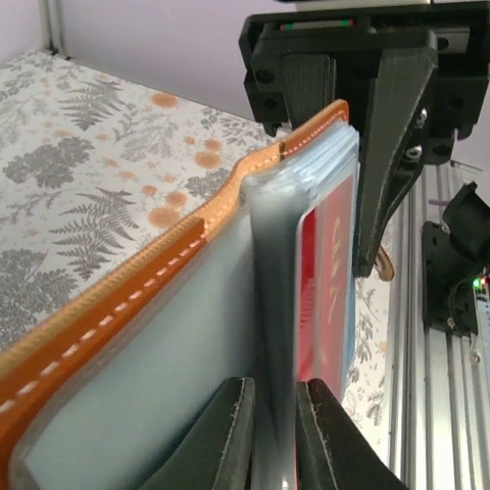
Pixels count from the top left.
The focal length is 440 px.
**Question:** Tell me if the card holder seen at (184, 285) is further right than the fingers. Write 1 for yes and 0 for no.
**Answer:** 0

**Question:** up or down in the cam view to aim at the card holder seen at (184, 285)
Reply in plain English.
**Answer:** Up, toward the card holder seen at (184, 285).

